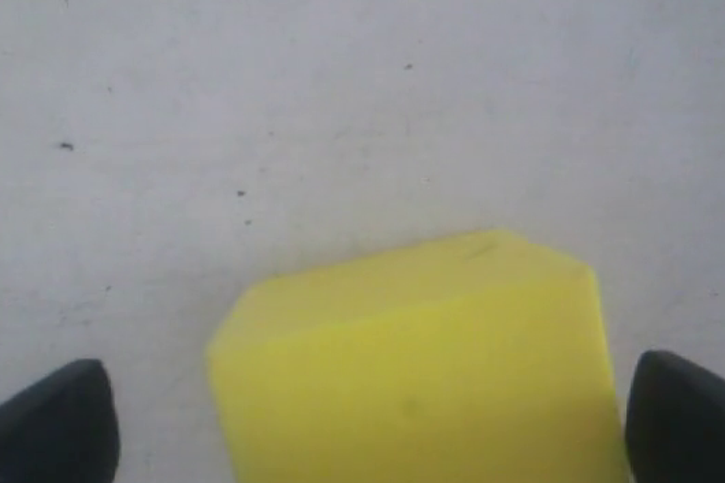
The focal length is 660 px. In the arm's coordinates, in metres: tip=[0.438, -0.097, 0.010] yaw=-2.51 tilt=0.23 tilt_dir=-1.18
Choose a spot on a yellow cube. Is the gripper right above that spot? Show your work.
Yellow cube: at (416, 397)
Going straight down, the gripper lands at: (364, 433)
Error right in the picture ≈ 0.006 m
Error up in the picture ≈ 0.014 m
Picture right, in the arm's axes = (cos(yaw), sin(yaw)) = (cos(-2.51), sin(-2.51)) = (-0.807, -0.590)
Picture up, in the arm's axes = (-sin(yaw), cos(yaw)) = (0.590, -0.807)
Move = error right · picture right + error up · picture up = 0.006 · (-0.807, -0.590) + 0.014 · (0.590, -0.807) = (0.003, -0.015) m
Target = tip + move = (0.438, -0.097) + (0.003, -0.015) = (0.441, -0.112) m
Distance to move = √(0.003² + (-0.015)²) = 0.015 m
Lined up (within 0.02 m)? 0.015 < 0.02, so yes
